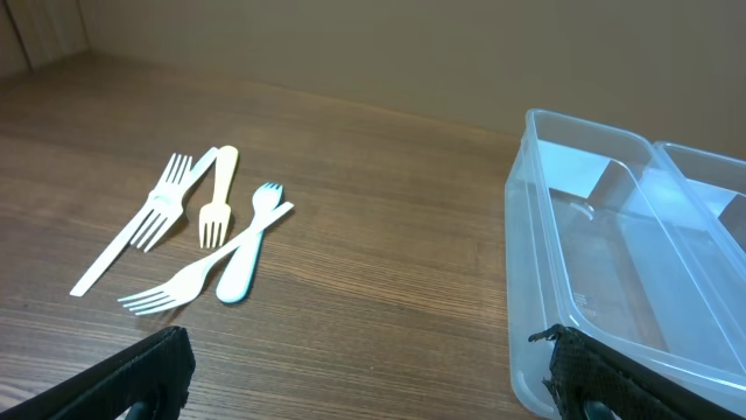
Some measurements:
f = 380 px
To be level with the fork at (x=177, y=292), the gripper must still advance 15.3 centimeters.
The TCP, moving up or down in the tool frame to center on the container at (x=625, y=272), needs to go 15.0 centimeters down.
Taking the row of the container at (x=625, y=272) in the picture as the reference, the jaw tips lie below it.
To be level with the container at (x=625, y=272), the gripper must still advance 24.3 centimeters.
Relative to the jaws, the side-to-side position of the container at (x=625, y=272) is 25.5 centimeters to the right.
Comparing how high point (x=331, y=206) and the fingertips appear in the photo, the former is higher.
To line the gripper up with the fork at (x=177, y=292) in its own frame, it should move 14.5 centimeters to the left and 10.5 centimeters down.
